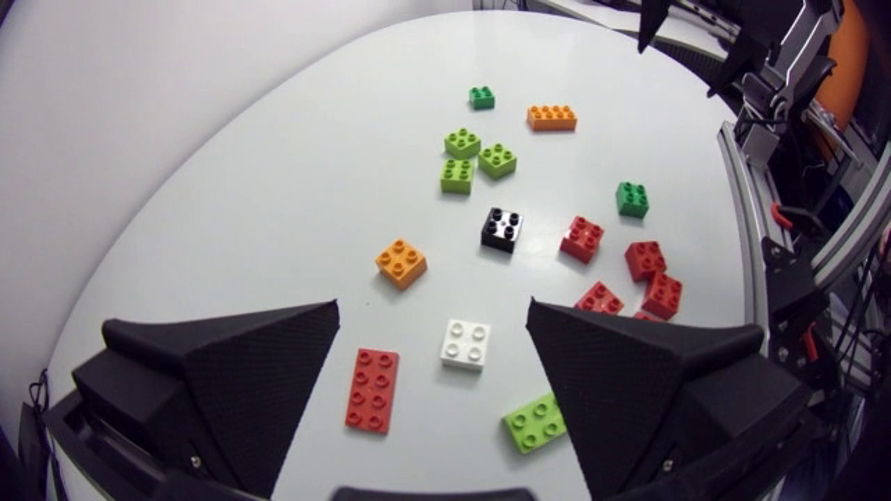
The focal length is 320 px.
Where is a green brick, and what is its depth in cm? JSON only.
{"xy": [533, 423], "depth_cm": 16.9}
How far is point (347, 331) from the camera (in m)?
0.25
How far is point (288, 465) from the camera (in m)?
0.17
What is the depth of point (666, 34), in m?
0.76
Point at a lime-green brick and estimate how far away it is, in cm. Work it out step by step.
Pixel: (462, 141)
Opposite edges: (447, 152), (477, 137)
Span in pixels = sqrt((477 - 447)^2 + (152 - 137)^2) = 34 px
Real span: about 3.9 cm
Depth = focal length * real span / span in pixels = 320 * 3.9 / 34 = 36.7 cm
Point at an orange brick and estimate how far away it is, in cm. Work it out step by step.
Pixel: (400, 262)
Opposite edges: (386, 248), (415, 277)
Span in pixels = sqrt((415 - 386)^2 + (277 - 248)^2) = 41 px
Real span: about 3.5 cm
Depth = focal length * real span / span in pixels = 320 * 3.5 / 41 = 27.3 cm
